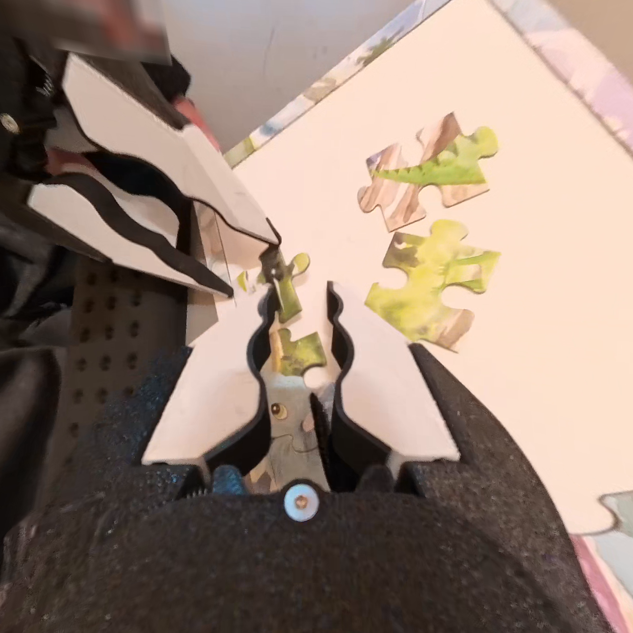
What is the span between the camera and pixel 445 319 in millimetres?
129

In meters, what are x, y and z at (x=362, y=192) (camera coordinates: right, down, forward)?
(0.024, -0.067, 0.158)

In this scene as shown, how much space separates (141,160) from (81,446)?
18.2 centimetres

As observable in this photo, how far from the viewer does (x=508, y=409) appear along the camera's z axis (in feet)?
0.375

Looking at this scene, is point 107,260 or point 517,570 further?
point 107,260

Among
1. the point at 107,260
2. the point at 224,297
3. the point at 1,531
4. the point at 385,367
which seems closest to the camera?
the point at 385,367

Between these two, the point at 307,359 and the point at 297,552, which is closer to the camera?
the point at 297,552

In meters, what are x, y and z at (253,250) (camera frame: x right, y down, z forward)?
(-0.041, -0.042, 0.184)

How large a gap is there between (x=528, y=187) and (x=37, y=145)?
212 mm

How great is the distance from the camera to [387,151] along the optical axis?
15.6 centimetres

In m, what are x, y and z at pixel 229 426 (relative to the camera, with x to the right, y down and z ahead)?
(-0.021, 0.026, 0.068)

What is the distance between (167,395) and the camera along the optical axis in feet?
0.246

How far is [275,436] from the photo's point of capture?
154 millimetres

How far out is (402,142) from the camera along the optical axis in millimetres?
153

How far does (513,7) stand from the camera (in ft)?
0.463

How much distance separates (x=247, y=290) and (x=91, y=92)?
0.109m

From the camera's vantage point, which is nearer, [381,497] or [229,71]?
[381,497]

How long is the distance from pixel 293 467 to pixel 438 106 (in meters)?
0.195

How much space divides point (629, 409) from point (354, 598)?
115 millimetres

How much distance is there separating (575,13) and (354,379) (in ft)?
0.603

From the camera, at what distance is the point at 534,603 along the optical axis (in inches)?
1.66

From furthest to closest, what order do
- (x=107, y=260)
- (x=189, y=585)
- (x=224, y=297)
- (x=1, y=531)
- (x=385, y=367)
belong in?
(x=1, y=531) → (x=224, y=297) → (x=107, y=260) → (x=385, y=367) → (x=189, y=585)

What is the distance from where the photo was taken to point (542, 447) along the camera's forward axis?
0.355ft
